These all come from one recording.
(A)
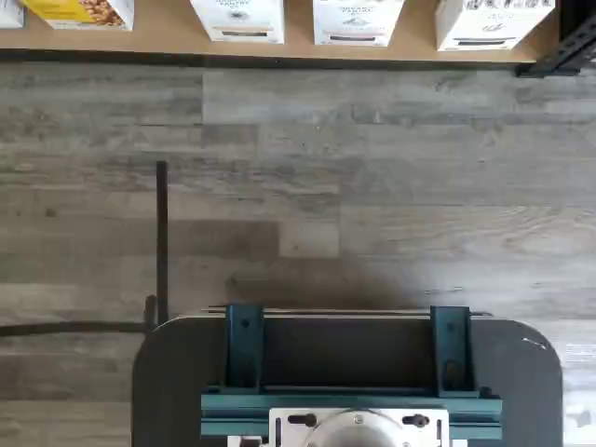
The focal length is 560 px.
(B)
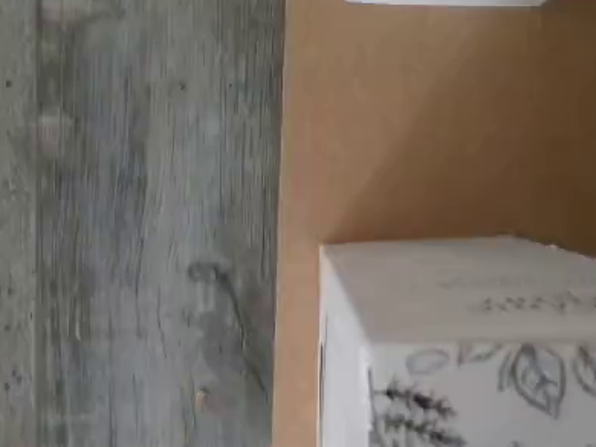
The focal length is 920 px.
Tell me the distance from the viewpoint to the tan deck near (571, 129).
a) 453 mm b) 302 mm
b) 302 mm
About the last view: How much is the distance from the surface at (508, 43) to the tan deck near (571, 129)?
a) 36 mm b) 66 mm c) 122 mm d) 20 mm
a) 36 mm
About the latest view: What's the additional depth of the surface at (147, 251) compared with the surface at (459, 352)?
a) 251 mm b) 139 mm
a) 251 mm
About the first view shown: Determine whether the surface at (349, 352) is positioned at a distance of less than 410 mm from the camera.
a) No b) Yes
a) No
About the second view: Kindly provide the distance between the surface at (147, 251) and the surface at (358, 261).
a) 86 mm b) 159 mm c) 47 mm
b) 159 mm
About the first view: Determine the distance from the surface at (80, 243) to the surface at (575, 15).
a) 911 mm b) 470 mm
a) 911 mm
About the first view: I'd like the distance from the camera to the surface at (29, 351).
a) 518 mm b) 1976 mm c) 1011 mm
c) 1011 mm
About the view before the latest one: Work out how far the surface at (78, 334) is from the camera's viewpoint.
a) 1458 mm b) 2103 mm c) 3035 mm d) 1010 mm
d) 1010 mm
